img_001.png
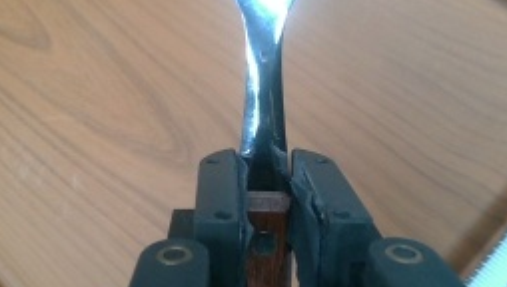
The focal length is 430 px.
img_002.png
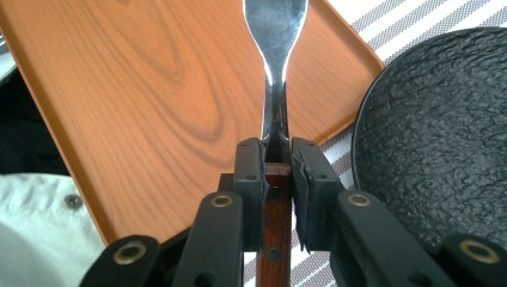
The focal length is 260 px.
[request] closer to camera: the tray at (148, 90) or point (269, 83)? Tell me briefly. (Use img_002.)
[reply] It looks like point (269, 83) is nearer.
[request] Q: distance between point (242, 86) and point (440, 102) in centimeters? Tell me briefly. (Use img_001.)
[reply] Close to 8.8cm.
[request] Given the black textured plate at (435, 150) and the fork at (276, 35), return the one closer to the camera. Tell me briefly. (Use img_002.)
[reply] The fork sits closer.
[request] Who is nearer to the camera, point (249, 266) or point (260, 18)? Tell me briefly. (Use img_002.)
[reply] Point (260, 18) is in front.
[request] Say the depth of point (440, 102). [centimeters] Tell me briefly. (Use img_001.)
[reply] The camera is 19.3cm from point (440, 102).
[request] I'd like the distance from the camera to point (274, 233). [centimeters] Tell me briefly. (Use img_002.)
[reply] Close to 9.5cm.
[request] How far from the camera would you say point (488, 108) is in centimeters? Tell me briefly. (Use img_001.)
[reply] Estimated at 19.0cm.
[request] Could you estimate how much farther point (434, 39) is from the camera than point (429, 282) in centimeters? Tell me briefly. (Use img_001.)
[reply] About 13.3cm.
